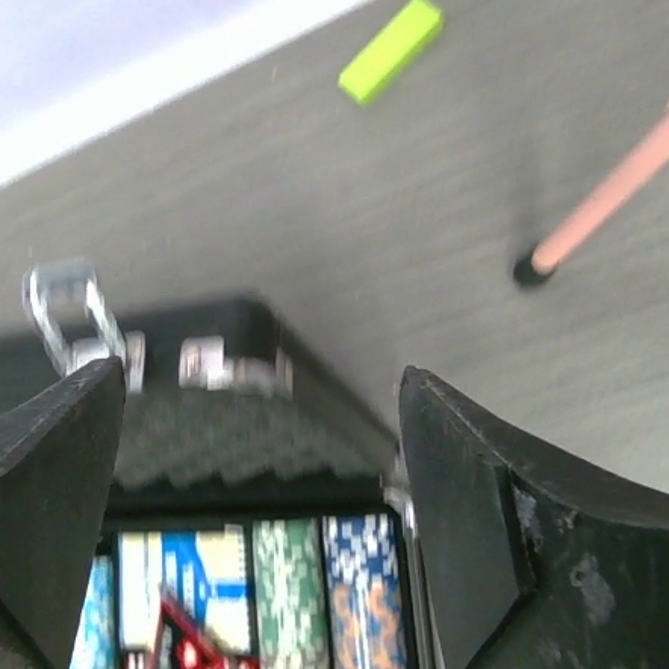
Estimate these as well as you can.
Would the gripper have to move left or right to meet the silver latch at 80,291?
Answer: Pretty sure it's left.
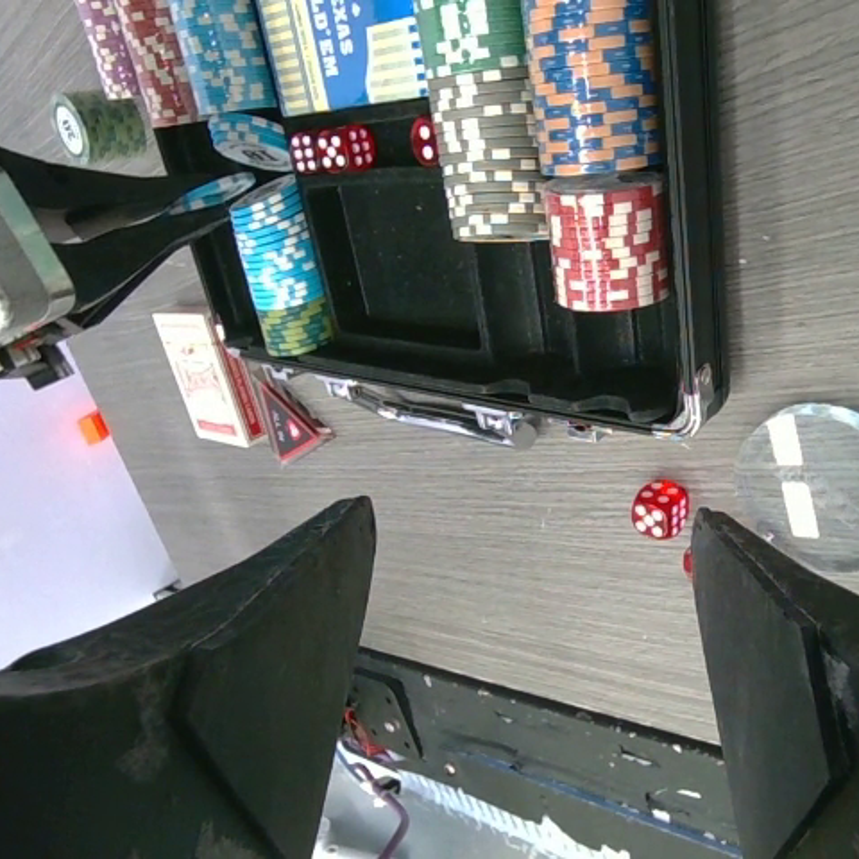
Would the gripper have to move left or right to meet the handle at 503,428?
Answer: Pretty sure it's left.
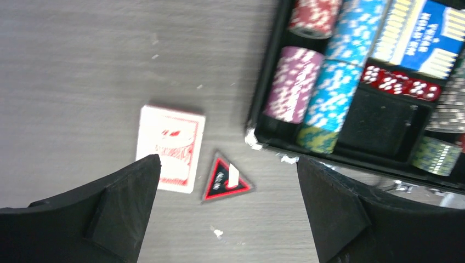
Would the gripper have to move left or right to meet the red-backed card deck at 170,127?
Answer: Pretty sure it's left.
